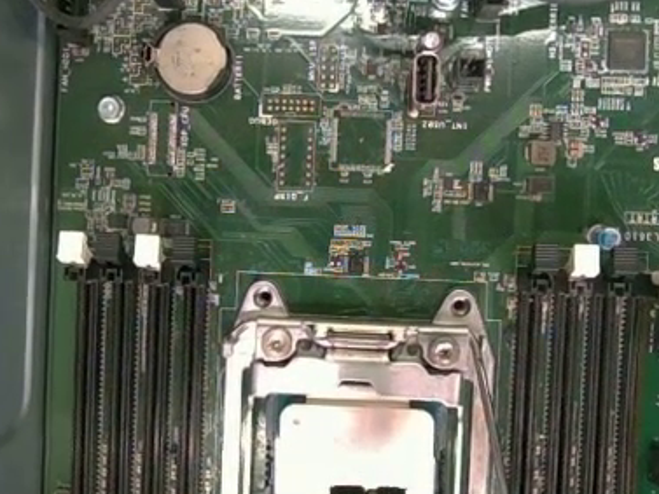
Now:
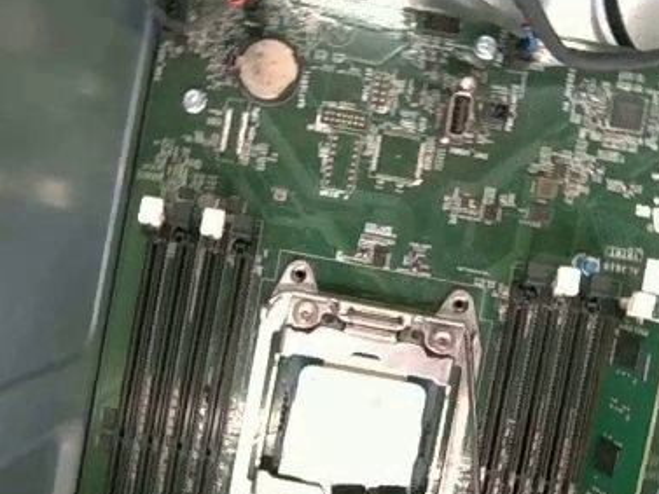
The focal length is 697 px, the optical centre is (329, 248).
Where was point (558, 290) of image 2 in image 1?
[575, 273]
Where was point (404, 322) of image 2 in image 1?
[396, 337]
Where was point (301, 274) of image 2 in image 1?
[266, 297]
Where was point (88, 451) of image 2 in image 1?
out of view
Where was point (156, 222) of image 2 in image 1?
[80, 260]
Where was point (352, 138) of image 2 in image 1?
[304, 127]
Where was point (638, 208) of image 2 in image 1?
[656, 161]
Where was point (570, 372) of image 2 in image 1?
[603, 369]
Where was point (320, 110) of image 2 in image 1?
[262, 99]
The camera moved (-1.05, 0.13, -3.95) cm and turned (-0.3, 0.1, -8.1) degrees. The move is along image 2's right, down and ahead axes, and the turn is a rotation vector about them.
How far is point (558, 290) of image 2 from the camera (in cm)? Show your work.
In image 1: (575, 273)
Lens distortion: small
Without the rotation = (575, 273) rotated by (0.3, -0.1, 8.1) degrees = (568, 304)
Disparity in y = 304 - 290 = 14 px
Pixels from centre = 304 - 248 = 56 px
Depth = (focal length * move down - pixels from centre * move ahead) / disparity = (697 * 0.13 - 56 * (-3.95)) / 14 = (90.61 - (-221.2)) / 14 = 311.81 / 14 = 22.3 cm
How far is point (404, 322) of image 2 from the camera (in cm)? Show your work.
In image 1: (396, 337)
Lens distortion: small
Without the rotation = (396, 337) rotated by (0.3, -0.1, 8.1) degrees = (382, 342)
Disparity in x = 382 - 404 = -22 px
Pixels from centre = 382 - 329 = 53 px
Depth = (focal length * move right - pixels from centre * move ahead) / disparity = (697 * (-1.05) - 53 * (-3.95)) / (-22) = (-731.85 - (-209.35)) / (-22) = -522.5 / (-22) = 23.8 cm
